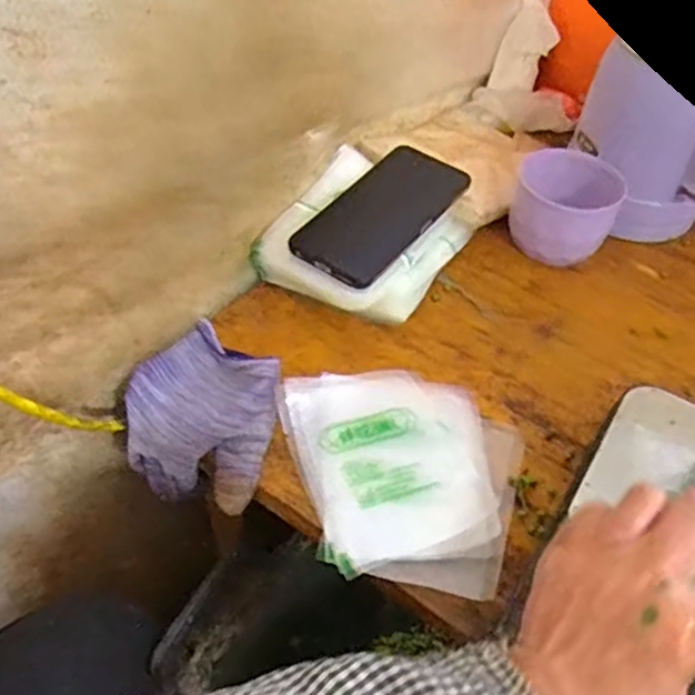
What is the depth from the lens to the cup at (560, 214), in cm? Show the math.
Edges: (566, 148), (566, 266)
Physical size across the view ≈ 10.6 cm
Size in pixels = 266 - 148 = 118 px
Focal length ≈ 730 px
Depth = focal length × physical size / size in pixels = 730 × 10.6 / 118 = 65.6 cm
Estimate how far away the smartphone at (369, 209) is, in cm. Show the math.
Edges: (320, 270), (436, 158)
Physical size across the view ≈ 13.1 cm
Size in pixels = √((436 - 320)² + (270 - 158)²) = 161 px
Depth = focal length × physical size / size in pixels = 730 × 13.1 / 161 = 59.4 cm
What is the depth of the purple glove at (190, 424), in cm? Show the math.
Edges: (213, 327), (214, 498)
Physical size across the view ≈ 11.9 cm
Size in pixels = √((214 - 213)² + (498 - 327)²) = 171 px
Depth = focal length × physical size / size in pixels = 730 × 11.9 / 171 = 50.8 cm
